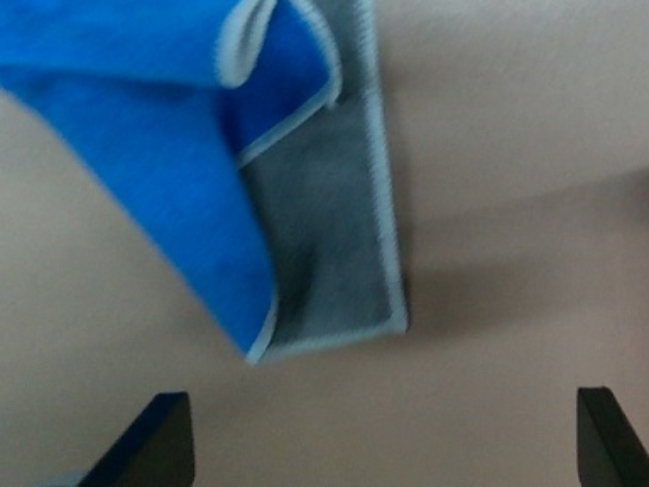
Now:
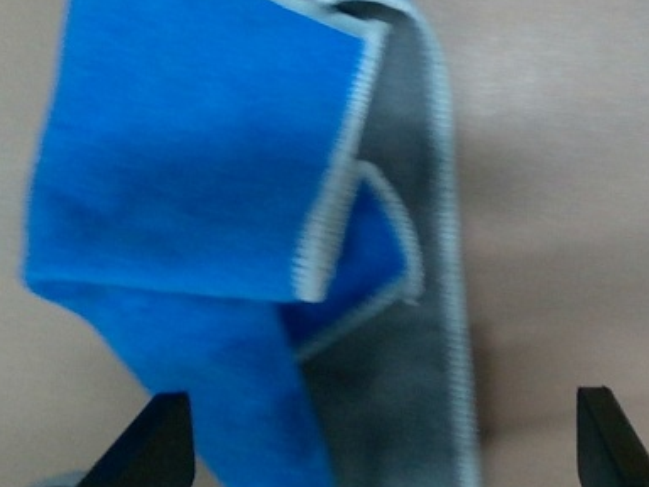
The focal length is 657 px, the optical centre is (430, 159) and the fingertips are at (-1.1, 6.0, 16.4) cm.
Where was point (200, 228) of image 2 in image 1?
[135, 25]
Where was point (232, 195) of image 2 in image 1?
[164, 1]
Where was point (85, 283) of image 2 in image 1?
[34, 68]
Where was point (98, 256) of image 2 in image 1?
[44, 43]
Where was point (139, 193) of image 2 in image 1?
out of view
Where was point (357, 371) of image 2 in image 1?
[288, 175]
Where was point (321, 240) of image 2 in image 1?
[244, 36]
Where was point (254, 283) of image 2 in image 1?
[181, 66]
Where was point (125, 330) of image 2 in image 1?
[76, 123]
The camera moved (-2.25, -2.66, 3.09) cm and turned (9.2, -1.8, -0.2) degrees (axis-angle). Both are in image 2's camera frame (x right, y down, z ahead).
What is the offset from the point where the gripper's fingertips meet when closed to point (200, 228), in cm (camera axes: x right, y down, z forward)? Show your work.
In image 1: (135, 25)
Lens distortion: small
Corrected for the turn = (135, 25) rotated by (-9.2, 1.8, 0.2) degrees = (165, 132)
Parallax in y = 132 - 228 = -96 px
Pixels from centre = 132 - 159 = -27 px
Depth = (focal length * move down - pixels from centre * move ahead) / parallax = (657 * (-2.66) - (-27) * 3.09) / (-96) = (-1747.62 - (-83.43)) / (-96) = -1664.19 / (-96) = 17.3 cm
Right of the camera = (x - centre x) * depth / focal length = (200 - 430) * 17.3 / 657 = -6.1 cm
Down from the camera = (y - centre y) * depth / focal length = (228 - 159) * 17.3 / 657 = 1.8 cm
Offset = (right, down, depth) - fingertips = (-6.1, 1.8, 17.3) - (-1.1, 6.0, 16.4) = (-5.0, -4.2, 0.9) cm
Between the fingers? no
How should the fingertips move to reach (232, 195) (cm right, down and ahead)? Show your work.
In image 1: (164, 1)
Lens distortion: small
Corrected for the turn = (164, 1) rotated by (-9.2, 1.8, 0.2) degrees = (194, 110)
Parallax in y = 110 - 195 = -85 px
Pixels from centre = 110 - 159 = -49 px
Depth = (focal length * move down - pixels from centre * move ahead) / parallax = (657 * (-2.66) - (-49) * 3.09) / (-85) = (-1747.62 - (-151.41)) / (-85) = -1596.21 / (-85) = 18.8 cm
Right of the camera = (x - centre x) * depth / focal length = (232 - 430) * 18.8 / 657 = -5.7 cm
Down from the camera = (y - centre y) * depth / focal length = (195 - 159) * 18.8 / 657 = 1.0 cm
Offset = (right, down, depth) - fingertips = (-5.7, 1.0, 18.8) - (-1.1, 6.0, 16.4) = (-4.6, -5.0, 2.4) cm
Between the fingers? no
